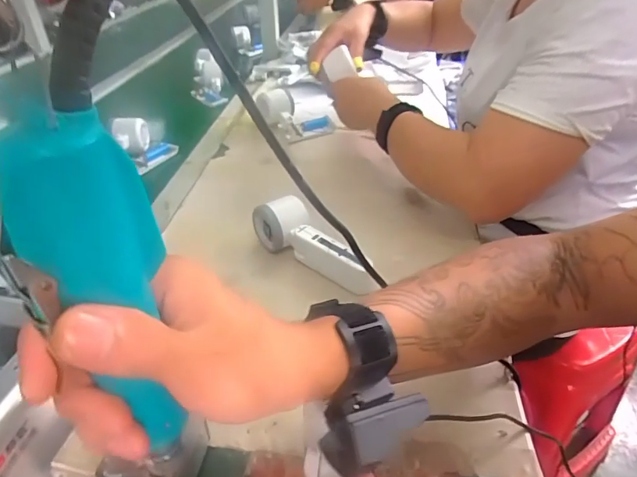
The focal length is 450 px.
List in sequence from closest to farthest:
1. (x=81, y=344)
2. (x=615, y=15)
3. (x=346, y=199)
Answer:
(x=81, y=344), (x=615, y=15), (x=346, y=199)

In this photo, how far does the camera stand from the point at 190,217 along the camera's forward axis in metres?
0.58

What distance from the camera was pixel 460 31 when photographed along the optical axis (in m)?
0.84

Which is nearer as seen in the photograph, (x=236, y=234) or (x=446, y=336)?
(x=446, y=336)

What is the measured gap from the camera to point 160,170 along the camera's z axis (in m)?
0.73

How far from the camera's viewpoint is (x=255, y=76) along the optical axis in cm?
105.6

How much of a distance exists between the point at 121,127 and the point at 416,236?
50.0 cm

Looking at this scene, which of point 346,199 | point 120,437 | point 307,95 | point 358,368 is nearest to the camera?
point 120,437

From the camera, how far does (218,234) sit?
56.4cm

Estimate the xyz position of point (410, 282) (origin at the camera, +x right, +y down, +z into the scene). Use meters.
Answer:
(0.063, 0.030, 0.312)

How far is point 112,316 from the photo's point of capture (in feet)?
0.52

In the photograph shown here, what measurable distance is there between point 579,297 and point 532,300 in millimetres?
42

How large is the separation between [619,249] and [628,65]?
0.826 ft

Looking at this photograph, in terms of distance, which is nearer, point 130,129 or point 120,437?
point 120,437

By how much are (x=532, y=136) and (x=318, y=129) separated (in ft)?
1.33

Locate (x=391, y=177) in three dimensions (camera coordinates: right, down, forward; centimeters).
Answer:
(10.9, -9.2, 68.5)

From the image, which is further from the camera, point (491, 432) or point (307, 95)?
point (307, 95)

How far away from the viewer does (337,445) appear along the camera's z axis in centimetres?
24.5

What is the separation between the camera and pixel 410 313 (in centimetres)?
28.5

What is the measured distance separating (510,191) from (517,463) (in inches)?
11.14

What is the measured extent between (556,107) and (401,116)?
6.75 inches

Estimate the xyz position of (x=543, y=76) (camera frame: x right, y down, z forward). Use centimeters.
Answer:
(22.8, -16.5, 46.5)

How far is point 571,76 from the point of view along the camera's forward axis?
44.8 centimetres
